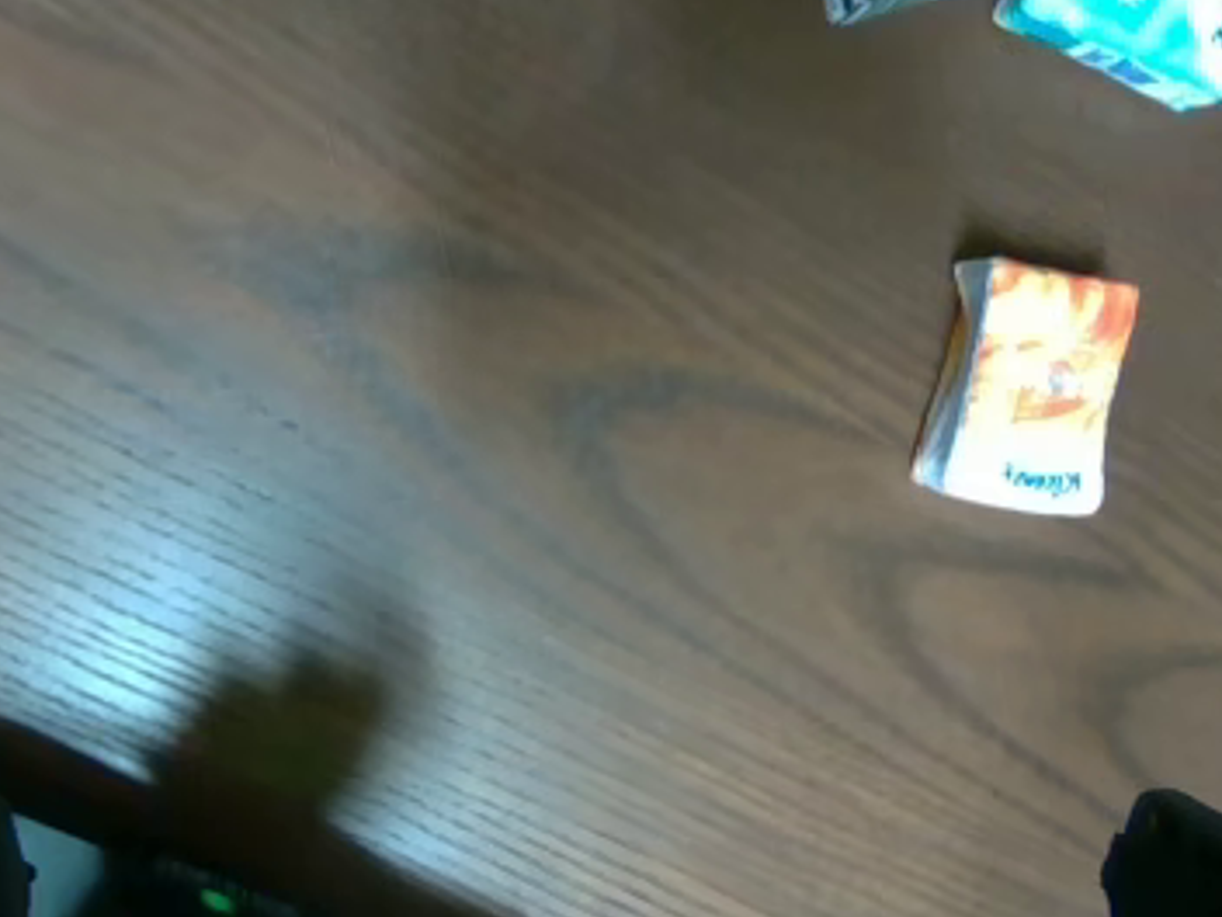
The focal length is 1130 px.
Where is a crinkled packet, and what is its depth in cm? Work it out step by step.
Position in the image: (1046, 324)
Endpoints: (1003, 504), (1049, 273)
Apparent span = √((1049 - 1003)² + (504 - 273)²) = 236 px
Real span ≈ 7.1 cm
Depth = focal length · real span / apparent span = 1130 · 7.1 / 236 = 34.0 cm
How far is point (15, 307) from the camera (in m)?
0.319
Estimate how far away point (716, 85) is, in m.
0.348
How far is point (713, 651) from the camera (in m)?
0.361
